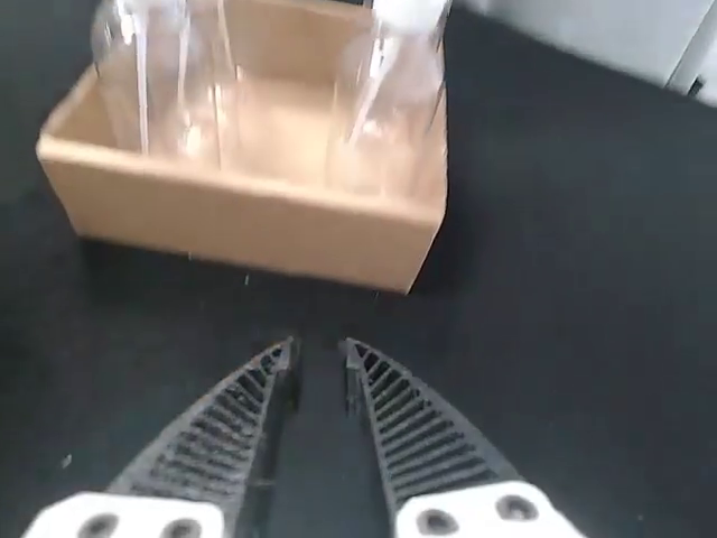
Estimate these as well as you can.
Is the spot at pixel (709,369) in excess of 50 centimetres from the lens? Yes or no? No.
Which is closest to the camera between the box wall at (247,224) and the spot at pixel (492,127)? The box wall at (247,224).
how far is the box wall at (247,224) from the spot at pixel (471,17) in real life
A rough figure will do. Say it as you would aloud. Twenty-five centimetres.
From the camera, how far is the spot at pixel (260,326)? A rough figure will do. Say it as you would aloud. Twenty-one centimetres.
